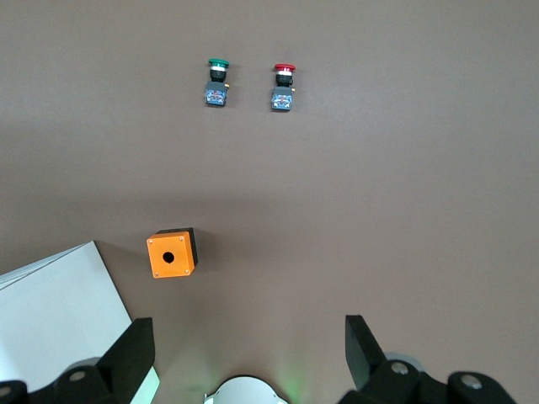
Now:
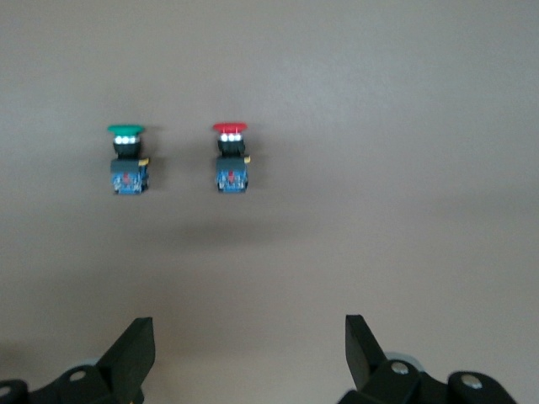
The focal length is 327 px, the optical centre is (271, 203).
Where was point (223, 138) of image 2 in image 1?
[280, 73]
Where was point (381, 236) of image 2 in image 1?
[376, 155]
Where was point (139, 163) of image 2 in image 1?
[225, 85]
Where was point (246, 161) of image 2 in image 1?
[292, 89]
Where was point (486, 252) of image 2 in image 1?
[447, 175]
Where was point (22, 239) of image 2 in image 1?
[136, 132]
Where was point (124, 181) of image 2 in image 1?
[213, 95]
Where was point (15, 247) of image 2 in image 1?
[130, 137]
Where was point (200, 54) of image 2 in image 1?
[271, 21]
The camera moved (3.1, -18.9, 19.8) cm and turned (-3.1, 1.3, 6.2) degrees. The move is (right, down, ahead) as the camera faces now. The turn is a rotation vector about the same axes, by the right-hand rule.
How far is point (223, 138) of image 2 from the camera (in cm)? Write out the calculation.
Match in image 1: (280, 73)
Lens distortion: small
Corrected for the turn = (280, 73) rotated by (3.1, -1.3, -6.2) degrees = (257, 52)
Shift in y = 52 - 138 = -86 px
Pixels from centre = 52 - 203 = -151 px
Depth = (focal length * move down - pixels from centre * move ahead) / shift = (327 * (-18.9) - (-151) * 19.8) / (-86) = (-6180.3 - (-2989.8)) / (-86) = -3190.5 / (-86) = 37.1 cm
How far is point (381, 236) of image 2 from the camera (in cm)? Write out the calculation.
Match in image 1: (376, 155)
Lens distortion: small
Corrected for the turn = (376, 155) rotated by (3.1, -1.3, -6.2) degrees = (362, 126)
Shift in y = 126 - 236 = -110 px
Pixels from centre = 126 - 203 = -77 px
Depth = (focal length * move down - pixels from centre * move ahead) / shift = (327 * (-18.9) - (-77) * 19.8) / (-110) = (-6180.3 - (-1524.6)) / (-110) = -4655.7 / (-110) = 42.3 cm
